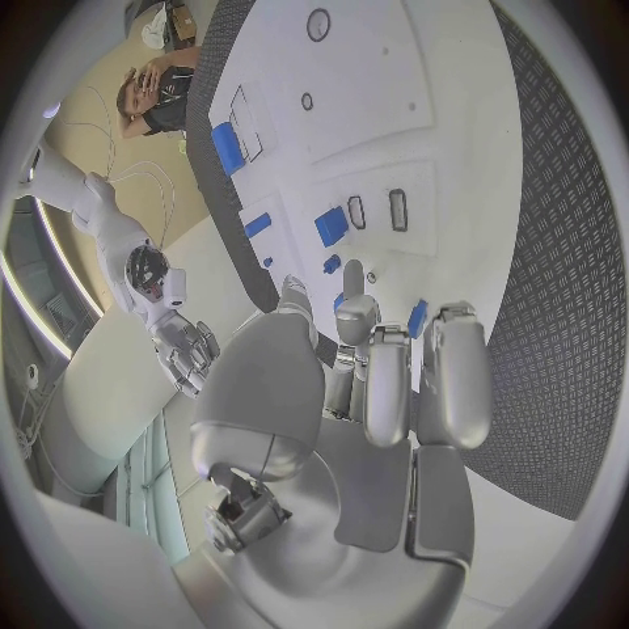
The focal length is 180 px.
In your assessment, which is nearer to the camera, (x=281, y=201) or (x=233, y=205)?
(x=281, y=201)

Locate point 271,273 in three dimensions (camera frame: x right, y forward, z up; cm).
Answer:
(-8.8, 32.8, 6.8)

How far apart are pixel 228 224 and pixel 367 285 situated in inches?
17.59

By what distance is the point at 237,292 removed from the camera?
154.7cm

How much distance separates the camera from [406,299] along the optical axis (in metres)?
0.153

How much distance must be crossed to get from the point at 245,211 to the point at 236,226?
0.158 m

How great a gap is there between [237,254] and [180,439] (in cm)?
131.3

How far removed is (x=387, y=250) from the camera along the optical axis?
141 millimetres

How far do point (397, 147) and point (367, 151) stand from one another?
0.076 ft

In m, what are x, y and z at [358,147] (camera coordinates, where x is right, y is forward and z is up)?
(0.029, 0.103, 0.097)

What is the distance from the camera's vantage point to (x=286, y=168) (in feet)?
0.549

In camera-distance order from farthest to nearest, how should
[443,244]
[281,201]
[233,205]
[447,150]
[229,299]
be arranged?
[229,299] > [233,205] > [281,201] > [443,244] > [447,150]

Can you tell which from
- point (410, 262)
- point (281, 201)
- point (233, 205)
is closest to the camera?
point (410, 262)

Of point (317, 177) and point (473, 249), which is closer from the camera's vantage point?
point (473, 249)

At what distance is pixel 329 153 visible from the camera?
4.70 inches

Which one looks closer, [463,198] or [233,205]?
[463,198]

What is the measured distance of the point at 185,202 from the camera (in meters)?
1.089

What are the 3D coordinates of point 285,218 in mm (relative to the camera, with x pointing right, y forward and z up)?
(-43, 216, 104)

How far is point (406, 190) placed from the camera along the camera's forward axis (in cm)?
9.6

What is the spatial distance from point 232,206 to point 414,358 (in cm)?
43.2

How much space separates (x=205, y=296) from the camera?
1346mm

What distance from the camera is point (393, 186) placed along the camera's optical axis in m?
0.101

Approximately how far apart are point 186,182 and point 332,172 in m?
1.611
